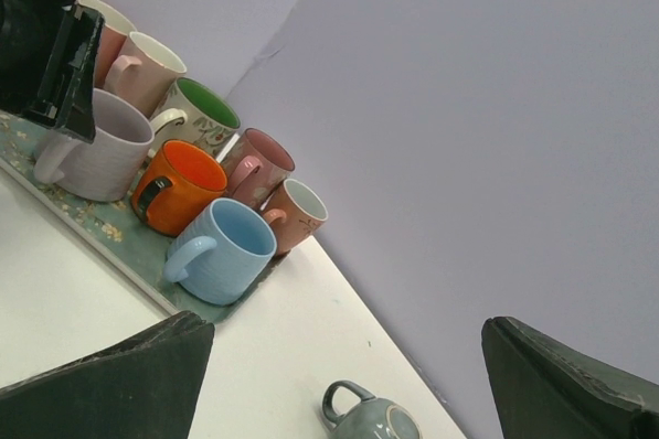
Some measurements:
Which way should the handle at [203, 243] be pushed to move it toward the middle of the photo, right or left?
Answer:
right
Mirror this picture across its horizontal midline: is the handle now left or right of centre?
Answer:
left
